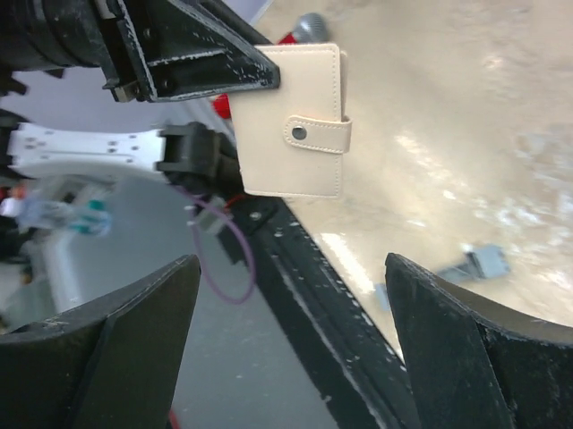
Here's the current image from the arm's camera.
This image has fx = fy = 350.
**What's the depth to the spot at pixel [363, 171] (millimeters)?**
478 mm

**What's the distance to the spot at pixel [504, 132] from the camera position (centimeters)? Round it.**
40 cm

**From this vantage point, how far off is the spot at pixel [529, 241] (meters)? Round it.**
0.36 m

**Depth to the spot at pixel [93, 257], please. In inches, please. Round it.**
30 in

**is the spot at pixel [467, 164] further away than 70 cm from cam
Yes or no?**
no

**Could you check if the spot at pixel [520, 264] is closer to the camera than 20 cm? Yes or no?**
no

